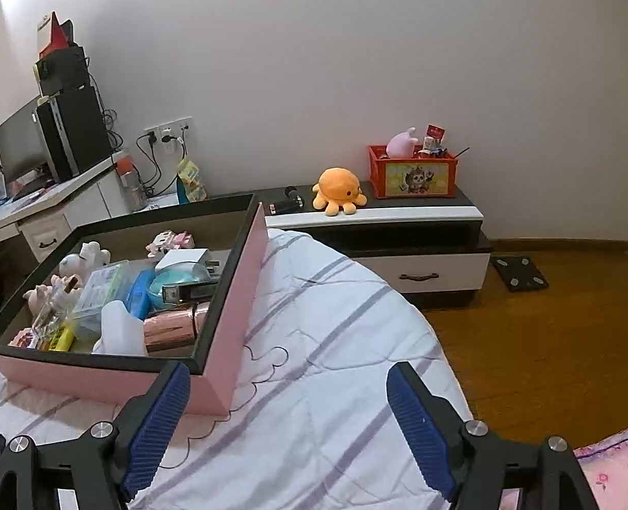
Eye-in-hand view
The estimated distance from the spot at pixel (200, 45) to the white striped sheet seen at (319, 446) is 138.9 cm.
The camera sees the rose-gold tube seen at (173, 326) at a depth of 20.4 cm.
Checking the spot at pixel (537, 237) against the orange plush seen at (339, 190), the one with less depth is the orange plush seen at (339, 190).
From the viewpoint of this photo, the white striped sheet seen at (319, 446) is 15.8 cm away.
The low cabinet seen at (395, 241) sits 110.8 cm from the camera.
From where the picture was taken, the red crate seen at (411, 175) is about 112.1 cm away.
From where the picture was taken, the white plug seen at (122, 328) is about 18.6 cm away.
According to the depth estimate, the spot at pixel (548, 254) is 145.3 cm from the camera.
